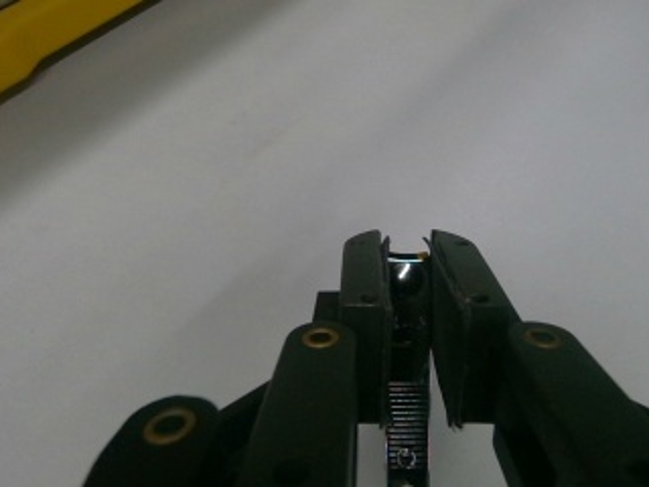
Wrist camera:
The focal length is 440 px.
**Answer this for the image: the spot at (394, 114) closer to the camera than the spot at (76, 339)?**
Nope

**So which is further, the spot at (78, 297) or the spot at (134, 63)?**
spot at (134, 63)

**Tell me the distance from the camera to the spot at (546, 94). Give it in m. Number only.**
0.175

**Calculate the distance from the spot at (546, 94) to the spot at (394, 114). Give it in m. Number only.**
0.065

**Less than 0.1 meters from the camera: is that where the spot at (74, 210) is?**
Nope

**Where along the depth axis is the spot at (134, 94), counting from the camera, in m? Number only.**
0.182

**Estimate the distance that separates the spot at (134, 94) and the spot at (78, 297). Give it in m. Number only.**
0.084

